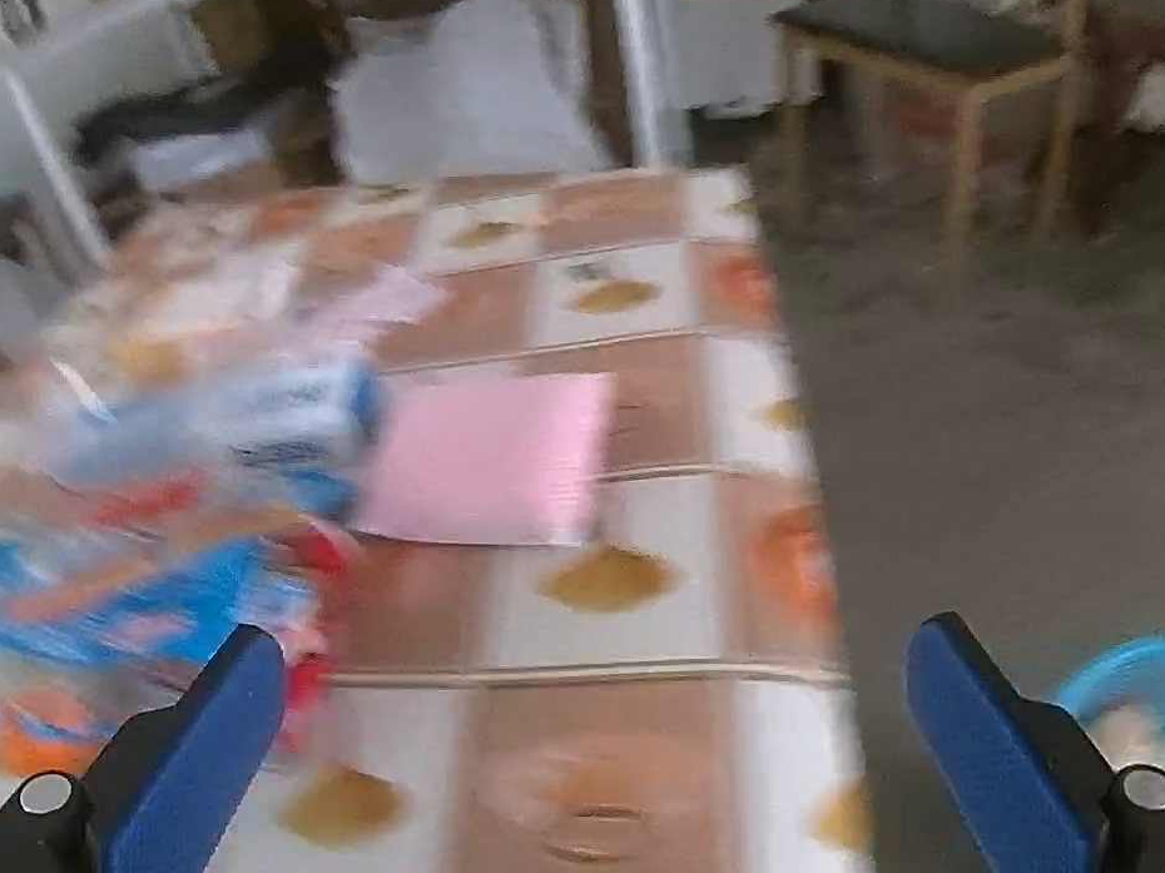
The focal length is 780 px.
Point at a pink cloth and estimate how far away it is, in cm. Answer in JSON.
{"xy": [476, 457], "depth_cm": 32.8}
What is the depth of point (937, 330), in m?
1.098
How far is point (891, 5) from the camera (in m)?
1.102
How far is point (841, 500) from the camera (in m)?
0.905
